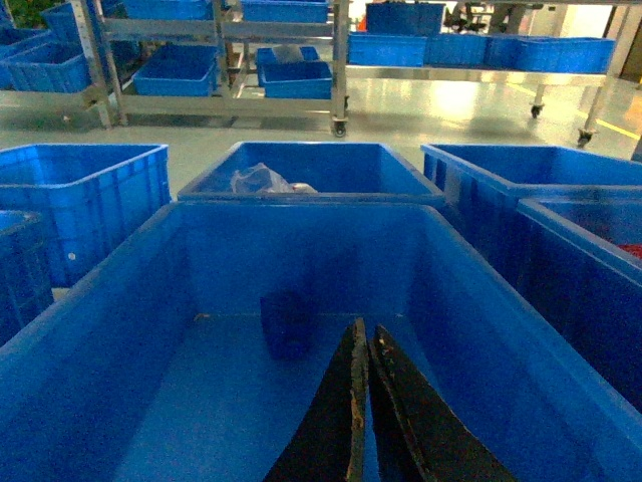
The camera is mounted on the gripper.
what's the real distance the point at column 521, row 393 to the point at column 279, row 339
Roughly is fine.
The Euclidean distance from the point at column 521, row 393 to the point at column 279, row 339 measures 0.26 m.
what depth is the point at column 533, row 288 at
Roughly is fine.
In this image, the depth of the point at column 533, row 288 is roughly 0.50 m.
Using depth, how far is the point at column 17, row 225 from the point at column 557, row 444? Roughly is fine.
The segment joining the point at column 17, row 225 and the point at column 557, row 444 has a length of 0.50 m.
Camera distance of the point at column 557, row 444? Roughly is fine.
The scene depth at the point at column 557, row 444 is 0.22 m.
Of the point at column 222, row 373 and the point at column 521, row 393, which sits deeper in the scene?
Of the point at column 222, row 373 and the point at column 521, row 393, the more distant from the viewpoint is the point at column 222, row 373.
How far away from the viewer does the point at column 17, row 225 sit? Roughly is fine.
The point at column 17, row 225 sits 0.41 m from the camera.
